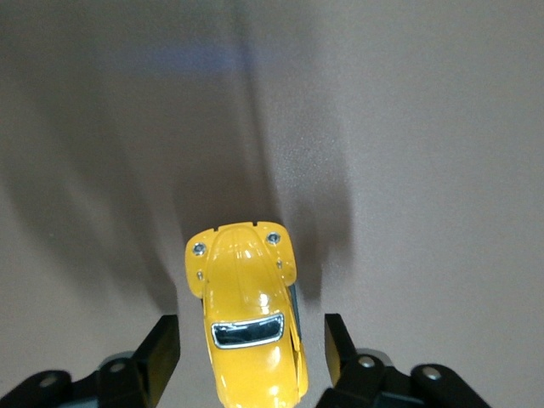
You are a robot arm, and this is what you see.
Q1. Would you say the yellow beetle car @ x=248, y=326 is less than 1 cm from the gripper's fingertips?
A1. no

